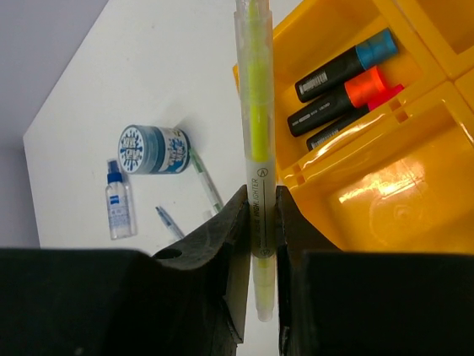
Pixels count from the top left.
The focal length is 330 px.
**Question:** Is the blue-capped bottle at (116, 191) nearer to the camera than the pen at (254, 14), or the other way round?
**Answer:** the pen

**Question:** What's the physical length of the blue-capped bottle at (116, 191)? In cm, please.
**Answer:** 12.8 cm

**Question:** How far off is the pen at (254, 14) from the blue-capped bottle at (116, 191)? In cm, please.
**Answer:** 51.8 cm

